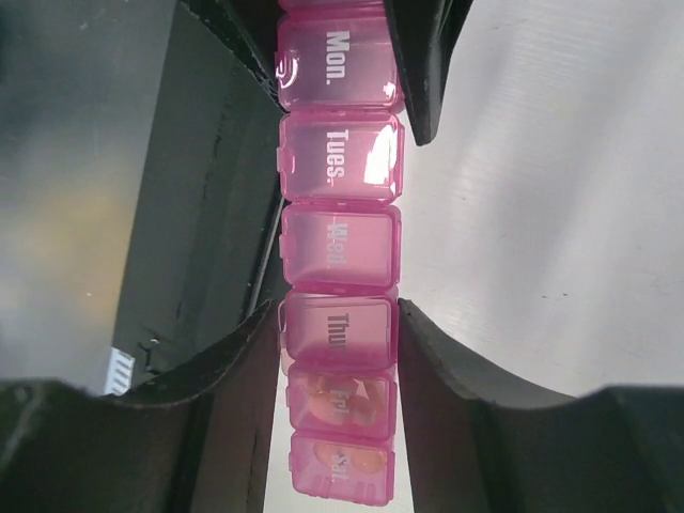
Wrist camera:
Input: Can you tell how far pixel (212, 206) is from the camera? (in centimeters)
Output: About 34.7 centimeters from the camera.
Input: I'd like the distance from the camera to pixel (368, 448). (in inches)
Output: The camera is 5.9 inches from pixel (368, 448).
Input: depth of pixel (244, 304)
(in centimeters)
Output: Close to 35.5 centimeters.
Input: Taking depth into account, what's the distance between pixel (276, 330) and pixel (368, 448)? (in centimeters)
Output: 6.0 centimeters or so.
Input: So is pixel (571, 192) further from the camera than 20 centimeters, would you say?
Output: yes
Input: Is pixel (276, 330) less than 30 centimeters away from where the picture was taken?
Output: yes
